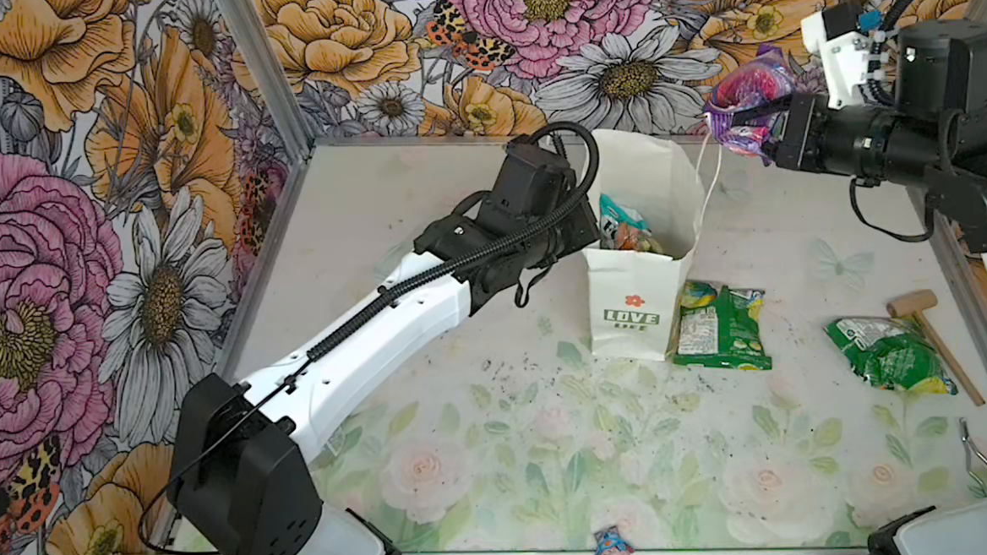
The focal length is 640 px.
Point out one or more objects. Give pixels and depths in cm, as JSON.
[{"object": "ice cream cone toy", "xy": [613, 553], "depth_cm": 75.7}]
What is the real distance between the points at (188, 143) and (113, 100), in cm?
15.9
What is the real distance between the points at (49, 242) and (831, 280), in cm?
104.2
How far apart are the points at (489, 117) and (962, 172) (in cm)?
92.7
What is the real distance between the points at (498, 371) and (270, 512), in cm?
52.8
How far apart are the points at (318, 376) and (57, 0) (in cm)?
55.9
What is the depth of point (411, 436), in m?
0.881
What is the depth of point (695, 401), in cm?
91.0
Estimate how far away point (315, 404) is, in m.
0.445
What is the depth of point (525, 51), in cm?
111.9
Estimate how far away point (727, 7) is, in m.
1.061
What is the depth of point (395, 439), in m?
0.879
